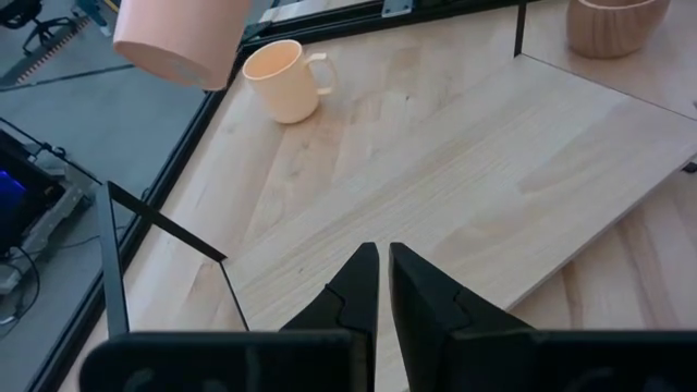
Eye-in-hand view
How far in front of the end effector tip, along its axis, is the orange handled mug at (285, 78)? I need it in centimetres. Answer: 38.3 centimetres more.
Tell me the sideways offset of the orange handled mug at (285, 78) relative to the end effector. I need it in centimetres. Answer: Maybe 9.6 centimetres left.
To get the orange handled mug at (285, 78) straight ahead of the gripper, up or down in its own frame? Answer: It's up in the gripper's frame.
